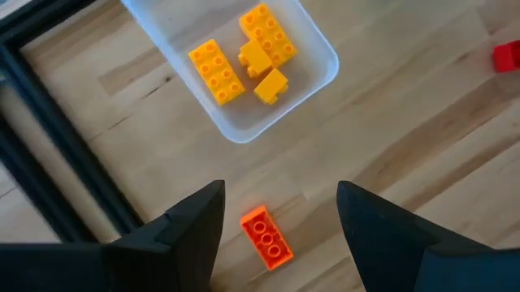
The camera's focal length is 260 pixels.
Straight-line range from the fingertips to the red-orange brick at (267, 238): 20.4 cm.
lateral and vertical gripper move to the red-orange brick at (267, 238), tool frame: Left 0.4 cm, then down 14.1 cm.
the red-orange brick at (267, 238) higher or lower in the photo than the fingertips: Lower.
